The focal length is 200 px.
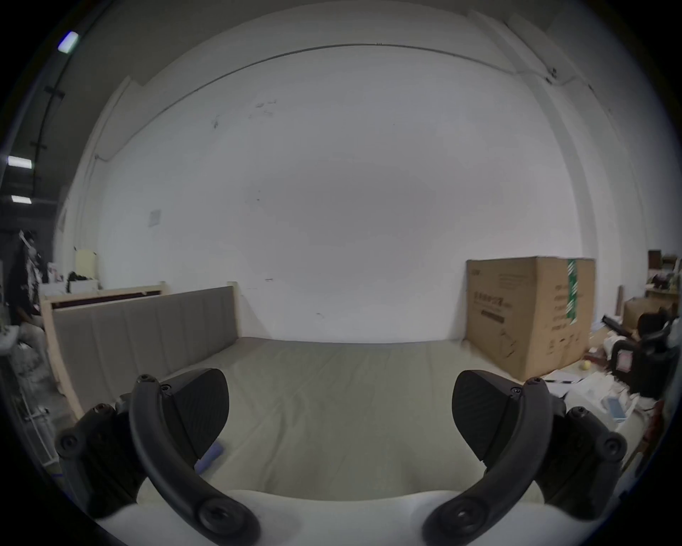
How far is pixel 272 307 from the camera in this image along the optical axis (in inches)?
49.72

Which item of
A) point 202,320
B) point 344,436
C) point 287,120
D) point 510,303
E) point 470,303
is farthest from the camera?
point 287,120

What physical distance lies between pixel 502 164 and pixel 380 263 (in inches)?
48.14

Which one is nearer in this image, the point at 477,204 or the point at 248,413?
the point at 248,413

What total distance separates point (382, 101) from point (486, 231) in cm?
120.3

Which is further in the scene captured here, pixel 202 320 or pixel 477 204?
pixel 477 204

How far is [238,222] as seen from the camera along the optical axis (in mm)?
1276

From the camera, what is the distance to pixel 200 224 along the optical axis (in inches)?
51.85

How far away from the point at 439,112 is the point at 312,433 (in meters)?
1.953

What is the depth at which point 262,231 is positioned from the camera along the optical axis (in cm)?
125.6

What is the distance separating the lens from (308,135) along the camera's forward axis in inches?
47.34

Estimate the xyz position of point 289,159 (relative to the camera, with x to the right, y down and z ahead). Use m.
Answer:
(-0.357, -0.790, 1.222)

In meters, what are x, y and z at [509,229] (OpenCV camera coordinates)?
(1.149, -0.304, 1.049)

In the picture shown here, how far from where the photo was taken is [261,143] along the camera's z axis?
124.3 centimetres

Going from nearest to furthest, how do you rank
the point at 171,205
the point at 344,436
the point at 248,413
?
the point at 344,436, the point at 248,413, the point at 171,205

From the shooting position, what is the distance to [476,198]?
1081mm

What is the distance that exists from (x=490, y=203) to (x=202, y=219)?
2115mm

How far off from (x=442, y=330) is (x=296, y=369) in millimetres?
897

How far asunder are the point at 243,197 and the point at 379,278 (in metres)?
1.086

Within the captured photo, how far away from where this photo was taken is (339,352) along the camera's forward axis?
1033 mm

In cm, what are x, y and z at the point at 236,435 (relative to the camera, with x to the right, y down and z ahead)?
(-28.9, 44.6, 38.5)

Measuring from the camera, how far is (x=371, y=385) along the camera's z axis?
0.690m

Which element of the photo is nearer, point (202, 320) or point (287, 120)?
point (202, 320)
